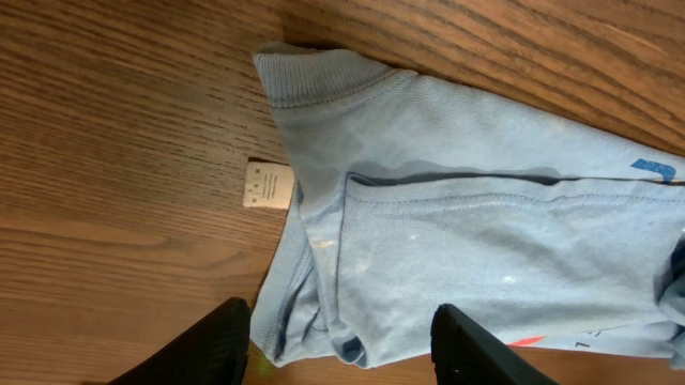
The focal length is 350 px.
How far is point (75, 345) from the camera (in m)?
0.249
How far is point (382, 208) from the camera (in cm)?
17.2
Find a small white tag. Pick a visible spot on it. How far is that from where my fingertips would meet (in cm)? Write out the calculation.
Where the fingertips would meet: pixel (340, 316), depth ≈ 9.5 cm
Small white tag: pixel (269, 185), depth ≈ 16.8 cm
Forward = object depth − fingertip depth = 16.8 − 9.5 = 7.3 cm
Right of the fingertips ≈ -3.5 cm
Down from the fingertips ≈ -3.7 cm
Straight-line distance = √(forward² + right² + down²) = √(7.3² + (-3.5)² + (-3.7)²) = 8.9 cm
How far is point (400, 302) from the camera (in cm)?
20.5
